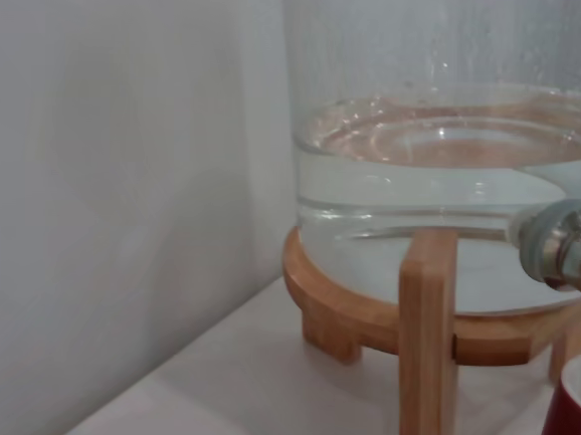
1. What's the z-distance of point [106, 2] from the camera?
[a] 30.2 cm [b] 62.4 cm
[a]
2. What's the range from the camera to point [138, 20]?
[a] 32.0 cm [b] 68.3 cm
[a]
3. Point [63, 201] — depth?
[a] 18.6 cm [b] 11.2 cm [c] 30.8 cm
[c]
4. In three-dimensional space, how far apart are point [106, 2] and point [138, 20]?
2.1 cm
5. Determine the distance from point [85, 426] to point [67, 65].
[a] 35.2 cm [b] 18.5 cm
[b]
